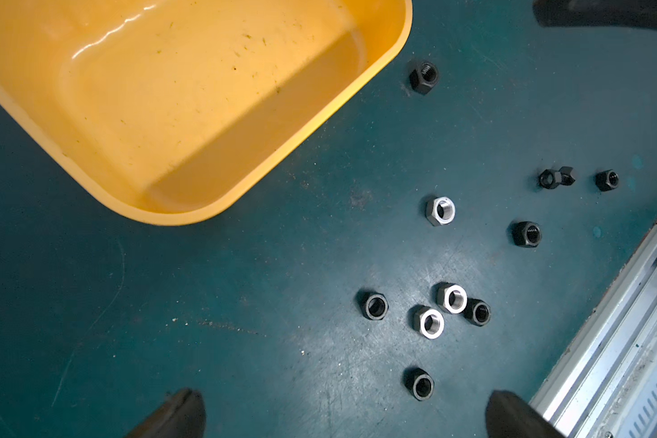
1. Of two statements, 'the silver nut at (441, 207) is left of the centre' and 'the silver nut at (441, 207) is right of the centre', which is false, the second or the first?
The first.
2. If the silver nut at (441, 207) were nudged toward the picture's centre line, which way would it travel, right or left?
Left.
